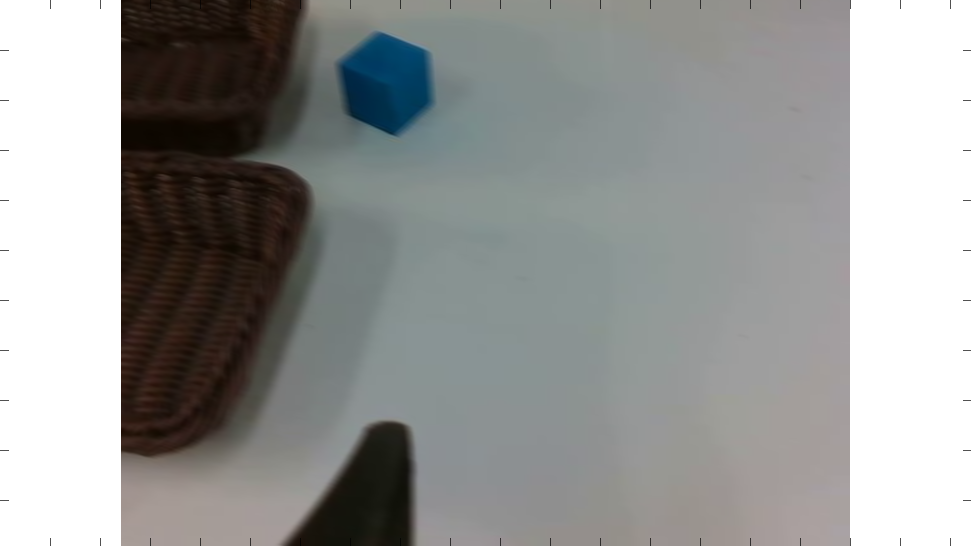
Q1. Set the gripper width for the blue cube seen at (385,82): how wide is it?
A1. That'd be about 7.8 centimetres.

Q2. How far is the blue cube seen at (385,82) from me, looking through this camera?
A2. The depth is 55.2 centimetres.

